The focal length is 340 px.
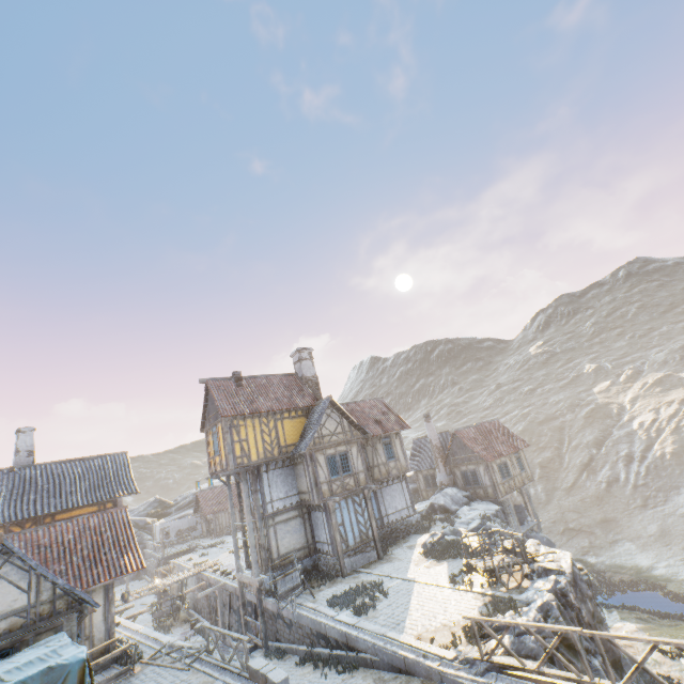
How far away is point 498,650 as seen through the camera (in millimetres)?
9688

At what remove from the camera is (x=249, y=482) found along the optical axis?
22.0 m

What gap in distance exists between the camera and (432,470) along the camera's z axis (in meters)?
34.0

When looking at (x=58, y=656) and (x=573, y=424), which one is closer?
(x=58, y=656)

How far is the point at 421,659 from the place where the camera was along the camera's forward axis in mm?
10328

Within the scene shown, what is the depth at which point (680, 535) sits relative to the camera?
32.2 m

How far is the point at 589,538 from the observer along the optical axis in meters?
37.0

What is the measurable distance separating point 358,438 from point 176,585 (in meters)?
26.6

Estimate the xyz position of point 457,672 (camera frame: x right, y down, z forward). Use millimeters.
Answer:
(3160, 9014, 9320)

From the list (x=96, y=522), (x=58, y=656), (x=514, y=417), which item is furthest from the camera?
(x=514, y=417)

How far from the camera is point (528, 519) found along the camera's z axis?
30312mm

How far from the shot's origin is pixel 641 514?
1452 inches

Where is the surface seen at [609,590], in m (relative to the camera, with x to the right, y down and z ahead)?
(22.79, 21.15, 29.11)

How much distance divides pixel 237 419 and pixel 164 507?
53975 millimetres

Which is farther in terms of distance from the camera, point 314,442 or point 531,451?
point 531,451

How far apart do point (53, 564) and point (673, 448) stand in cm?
5946

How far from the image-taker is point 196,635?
24.4m

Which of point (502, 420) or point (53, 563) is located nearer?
point (53, 563)

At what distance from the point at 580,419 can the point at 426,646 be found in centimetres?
6169

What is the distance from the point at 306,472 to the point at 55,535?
41.2 ft

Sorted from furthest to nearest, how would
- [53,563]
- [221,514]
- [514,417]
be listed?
[514,417] → [221,514] → [53,563]

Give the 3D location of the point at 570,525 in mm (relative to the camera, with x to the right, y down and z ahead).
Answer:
(26667, 21421, 39969)

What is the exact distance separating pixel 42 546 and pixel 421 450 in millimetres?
30338
